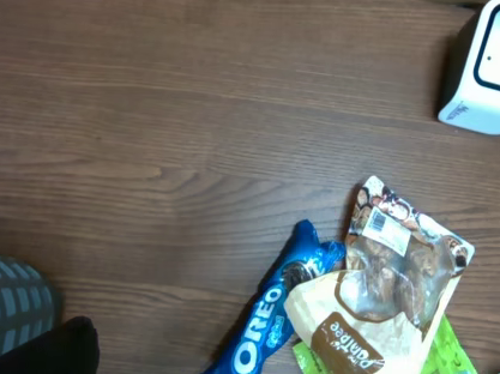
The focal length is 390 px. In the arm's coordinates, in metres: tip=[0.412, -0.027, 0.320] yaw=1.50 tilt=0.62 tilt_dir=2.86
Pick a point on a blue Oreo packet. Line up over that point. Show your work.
Blue Oreo packet: pixel (311, 257)
Spot straight below the gripper: (250, 280)
Gap right in the image ≈ 0.059 m
Gap up in the image ≈ 0.025 m
Image right, in the arm's axes = (cos(yaw), sin(yaw)) = (cos(1.50), sin(1.50)) = (0.071, 0.997)
Image up, in the arm's axes = (-sin(yaw), cos(yaw)) = (-0.997, 0.071)
Move = gap right × image right + gap up × image up = 0.059 × (0.071, 0.997) + 0.025 × (-0.997, 0.071) = (-0.021, 0.061) m
New position = tip + move = (0.412, -0.027) + (-0.021, 0.061) = (0.391, 0.034) m
Length of the move = √((-0.021)² + 0.061²) = 0.065 m
Already lined up (within 0.02 m)? 0.065 ≥ 0.02, so no
